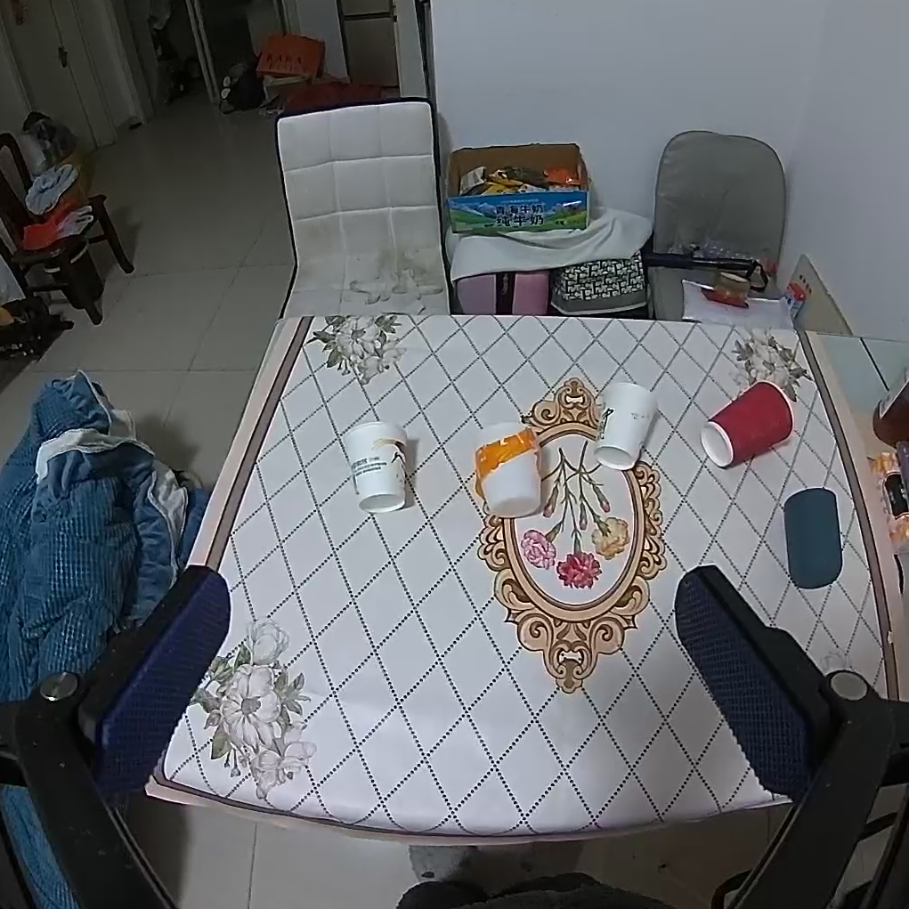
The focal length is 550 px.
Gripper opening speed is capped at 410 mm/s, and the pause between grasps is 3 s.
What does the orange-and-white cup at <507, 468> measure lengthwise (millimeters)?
103 mm
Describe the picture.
Two dark gripper arms reach over a table with several cups and a dark teal rounded object on it, with chairs and a box of items behind.
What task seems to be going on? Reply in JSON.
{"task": "handling or collecting paper cups on a table"}
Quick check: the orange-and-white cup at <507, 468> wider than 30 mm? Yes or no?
yes
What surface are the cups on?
They are on a table covered with a white, diamond-patterned floral cloth.
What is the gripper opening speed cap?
410 mm/s
